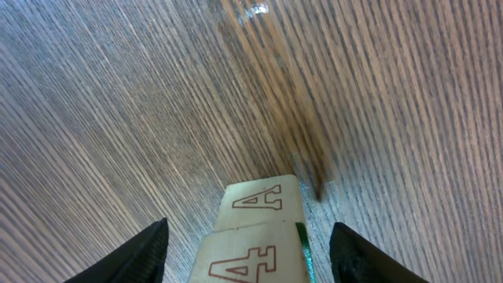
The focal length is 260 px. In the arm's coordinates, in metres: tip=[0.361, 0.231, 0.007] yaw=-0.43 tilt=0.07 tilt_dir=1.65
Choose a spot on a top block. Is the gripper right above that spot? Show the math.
Top block: at (261, 200)
Going straight down, the gripper lands at: (250, 206)
Error right in the image ≈ 0.005 m
Error up in the image ≈ 0.014 m
Image right, in the arm's axes = (cos(yaw), sin(yaw)) = (cos(-0.43), sin(-0.43)) = (0.909, -0.417)
Image up, in the arm's axes = (-sin(yaw), cos(yaw)) = (0.417, 0.909)
Move = error right * image right + error up * image up = 0.005 * (0.909, -0.417) + 0.014 * (0.417, 0.909) = (0.010, 0.011) m
Target = tip + move = (0.361, 0.231) + (0.010, 0.011) = (0.371, 0.242) m
Distance to move = sqrt(0.010^2 + 0.011^2) = 0.015 m
Lined up (within 0.02 m)? 0.015 < 0.02, so yes
